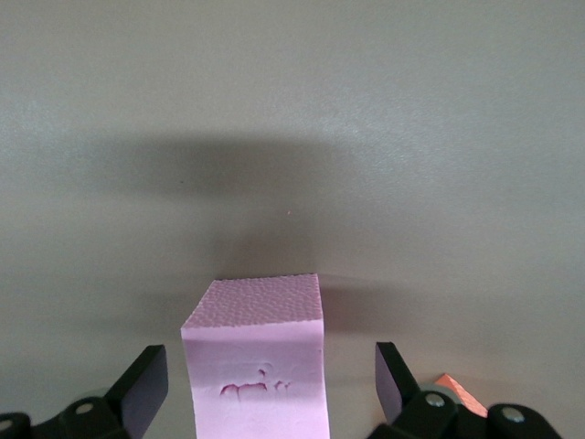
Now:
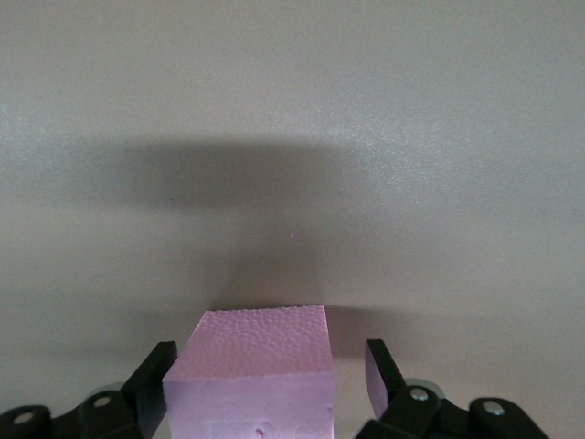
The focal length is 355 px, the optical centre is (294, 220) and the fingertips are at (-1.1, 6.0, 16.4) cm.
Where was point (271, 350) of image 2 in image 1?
[271, 306]
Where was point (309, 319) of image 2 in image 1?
[304, 284]
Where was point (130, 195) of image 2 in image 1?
[145, 178]
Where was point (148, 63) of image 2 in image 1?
[160, 61]
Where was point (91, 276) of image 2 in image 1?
[107, 256]
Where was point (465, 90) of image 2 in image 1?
[440, 83]
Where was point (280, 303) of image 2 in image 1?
[278, 273]
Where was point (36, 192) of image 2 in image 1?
[63, 177]
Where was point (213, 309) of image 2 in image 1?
[220, 279]
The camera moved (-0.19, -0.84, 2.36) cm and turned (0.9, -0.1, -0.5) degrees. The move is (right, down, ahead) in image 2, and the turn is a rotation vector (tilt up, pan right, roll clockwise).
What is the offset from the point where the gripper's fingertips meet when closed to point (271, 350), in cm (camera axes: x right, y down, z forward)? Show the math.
In image 1: (271, 306)
Lens distortion: small
Corrected for the turn = (271, 306) rotated by (-0.9, 0.1, 0.5) degrees = (271, 312)
Shift in y = 312 - 350 = -38 px
Pixels from centre = 312 - 220 = 92 px
Depth = (focal length × move down - pixels from centre × move ahead) / shift = (355 × (-0.84) - 92 × 2.36) / (-38) = (-298.2 - 217.12) / (-38) = -515.32 / (-38) = 13.6 cm
Right of the camera = (x - centre x) × depth / focal length = (271 - 294) × 13.6 / 355 = -0.9 cm
Down from the camera = (y - centre y) × depth / focal length = (350 - 220) × 13.6 / 355 = 5.0 cm
Offset = (right, down, depth) - fingertips = (-0.9, 5.0, 13.6) - (-1.1, 6.0, 16.4) = (0.2, -1.0, -2.8) cm
Would closing now pinch that exact spot? maybe
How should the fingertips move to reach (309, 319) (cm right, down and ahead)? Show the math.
In image 1: (304, 284)
Lens distortion: small
Corrected for the turn = (304, 284) rotated by (-0.9, 0.1, 0.5) degrees = (304, 290)
Shift in y = 290 - 319 = -29 px
Pixels from centre = 290 - 220 = 70 px
Depth = (focal length × move down - pixels from centre × move ahead) / shift = (355 × (-0.84) - 70 × 2.36) / (-29) = (-298.2 - 165.2) / (-29) = -463.4 / (-29) = 16.0 cm
Right of the camera = (x - centre x) × depth / focal length = (309 - 294) × 16.0 / 355 = 0.7 cm
Down from the camera = (y - centre y) × depth / focal length = (319 - 220) × 16.0 / 355 = 4.5 cm
Offset = (right, down, depth) - fingertips = (0.7, 4.5, 16.0) - (-1.1, 6.0, 16.4) = (1.8, -1.5, -0.4) cm
Would closing now pinch that exact spot? maybe
